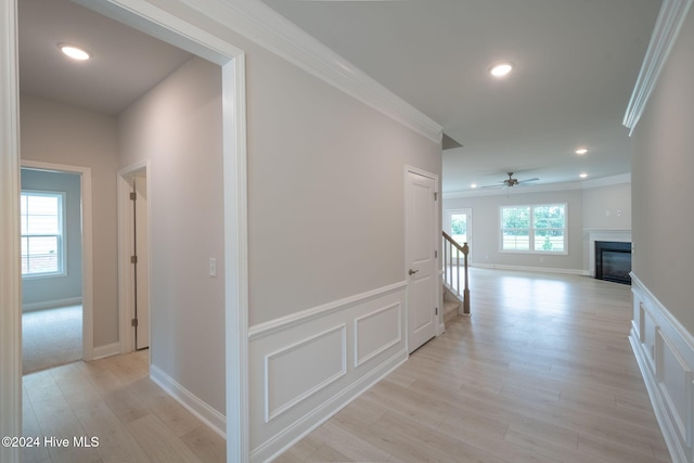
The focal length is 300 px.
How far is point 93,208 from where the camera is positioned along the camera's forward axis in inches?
130

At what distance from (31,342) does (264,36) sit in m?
4.70

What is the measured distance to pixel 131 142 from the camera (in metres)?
3.15

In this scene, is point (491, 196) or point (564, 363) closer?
point (564, 363)

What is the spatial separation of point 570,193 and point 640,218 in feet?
22.7

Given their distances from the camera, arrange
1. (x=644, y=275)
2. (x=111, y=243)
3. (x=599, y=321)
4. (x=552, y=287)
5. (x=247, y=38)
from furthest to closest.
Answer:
(x=552, y=287) > (x=599, y=321) > (x=111, y=243) > (x=644, y=275) > (x=247, y=38)

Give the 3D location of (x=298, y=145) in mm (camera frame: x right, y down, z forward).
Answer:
(-327, -581, 2068)

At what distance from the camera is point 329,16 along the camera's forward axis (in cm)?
182

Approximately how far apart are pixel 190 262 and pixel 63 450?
1383 mm

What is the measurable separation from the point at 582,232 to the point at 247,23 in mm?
10013

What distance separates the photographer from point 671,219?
1867mm

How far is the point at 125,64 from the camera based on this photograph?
2416 millimetres

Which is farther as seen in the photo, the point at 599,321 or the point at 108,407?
the point at 599,321

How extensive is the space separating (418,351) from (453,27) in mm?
3047

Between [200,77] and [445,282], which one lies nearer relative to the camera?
[200,77]

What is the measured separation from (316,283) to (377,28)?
173 centimetres

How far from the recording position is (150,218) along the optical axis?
2.82m

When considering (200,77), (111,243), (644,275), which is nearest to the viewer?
(200,77)

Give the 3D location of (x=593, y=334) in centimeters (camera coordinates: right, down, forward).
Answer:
(319, 133, 394)

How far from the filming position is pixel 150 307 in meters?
2.85

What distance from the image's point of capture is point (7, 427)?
1009 millimetres

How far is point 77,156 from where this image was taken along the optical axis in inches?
126

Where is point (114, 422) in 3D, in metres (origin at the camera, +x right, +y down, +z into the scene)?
(-1.69, 1.39, 2.21)
